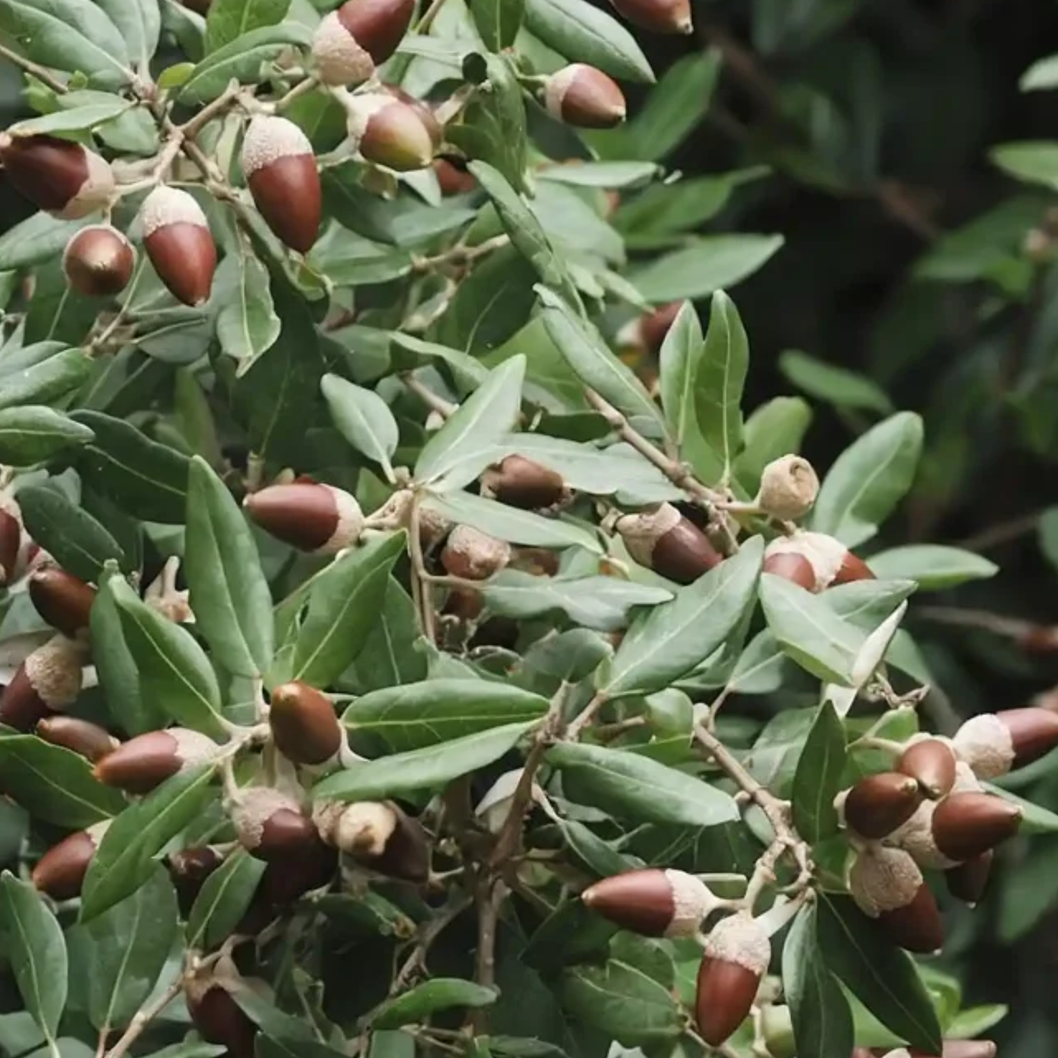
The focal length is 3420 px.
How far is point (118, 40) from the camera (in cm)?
60.6
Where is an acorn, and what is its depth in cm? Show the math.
Pixel: (283, 179)
Endpoints: (263, 116), (306, 251)
Size in the image = √((306 - 263)² + (251 - 116)²) = 142 px
Real size ≈ 2.4 cm
Distance from the camera = focal length · real size / size in the image = 3420 · 2.4 / 142 = 57.8 cm
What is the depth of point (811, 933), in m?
0.554
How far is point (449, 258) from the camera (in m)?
0.659
